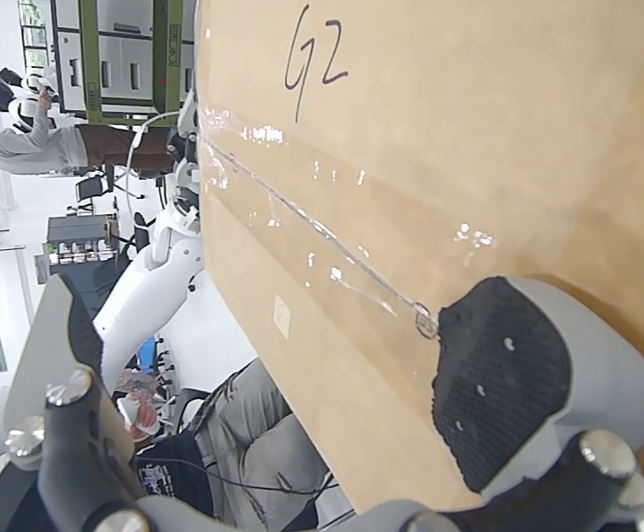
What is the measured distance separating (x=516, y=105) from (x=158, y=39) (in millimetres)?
1963

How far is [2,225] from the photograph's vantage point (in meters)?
5.157

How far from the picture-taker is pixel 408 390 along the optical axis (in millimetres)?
154

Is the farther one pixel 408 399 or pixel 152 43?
pixel 152 43

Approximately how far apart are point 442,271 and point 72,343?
101mm

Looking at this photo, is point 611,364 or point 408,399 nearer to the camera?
point 611,364

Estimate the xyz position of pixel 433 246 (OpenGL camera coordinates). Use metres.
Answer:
(0.033, 0.006, -0.129)

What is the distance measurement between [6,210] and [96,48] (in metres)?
4.804

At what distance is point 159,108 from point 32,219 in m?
4.636

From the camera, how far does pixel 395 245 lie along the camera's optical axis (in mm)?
145

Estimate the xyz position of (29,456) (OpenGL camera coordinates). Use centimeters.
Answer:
(-5.6, -3.6, -7.5)

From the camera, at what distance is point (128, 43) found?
5.532 ft

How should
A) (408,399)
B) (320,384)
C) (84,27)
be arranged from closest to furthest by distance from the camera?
(408,399) → (320,384) → (84,27)

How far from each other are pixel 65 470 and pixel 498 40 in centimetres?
12.6

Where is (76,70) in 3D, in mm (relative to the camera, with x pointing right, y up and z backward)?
(-1026, 814, -1631)

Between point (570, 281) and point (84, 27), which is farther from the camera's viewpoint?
point (84, 27)

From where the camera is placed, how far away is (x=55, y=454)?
71mm

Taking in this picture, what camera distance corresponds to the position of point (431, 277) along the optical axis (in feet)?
0.435

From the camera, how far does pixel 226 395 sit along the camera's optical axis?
3.522 feet

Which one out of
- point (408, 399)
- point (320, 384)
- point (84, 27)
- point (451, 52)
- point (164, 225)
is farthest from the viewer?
point (84, 27)

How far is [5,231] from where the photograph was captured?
17.005 feet

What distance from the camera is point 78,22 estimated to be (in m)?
1.535

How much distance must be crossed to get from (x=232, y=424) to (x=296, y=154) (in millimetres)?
970
